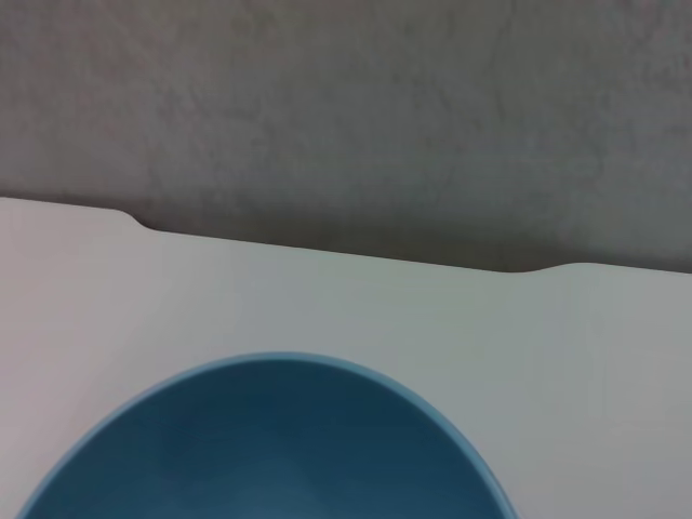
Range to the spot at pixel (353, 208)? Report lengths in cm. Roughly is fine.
About 56 cm

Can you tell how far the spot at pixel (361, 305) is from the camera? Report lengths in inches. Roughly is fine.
About 19 in

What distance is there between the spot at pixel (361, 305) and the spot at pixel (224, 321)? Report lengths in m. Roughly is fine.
About 0.10 m

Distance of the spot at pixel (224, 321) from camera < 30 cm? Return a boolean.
False

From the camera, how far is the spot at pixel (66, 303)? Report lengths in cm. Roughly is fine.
About 51 cm

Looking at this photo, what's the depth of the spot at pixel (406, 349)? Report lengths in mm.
About 441 mm

